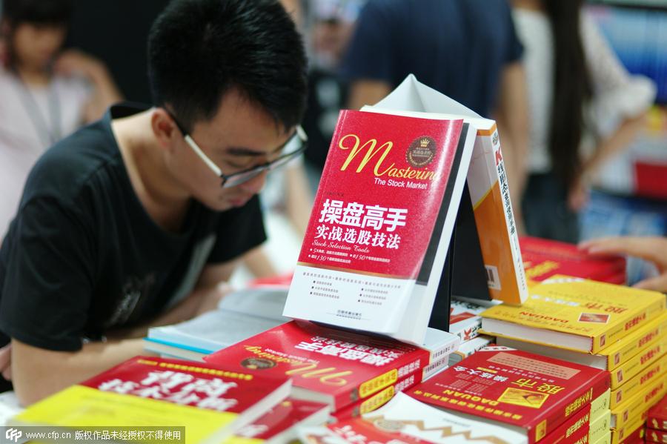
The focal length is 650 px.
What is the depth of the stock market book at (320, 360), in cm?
71.6
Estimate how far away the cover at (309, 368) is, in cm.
71.6
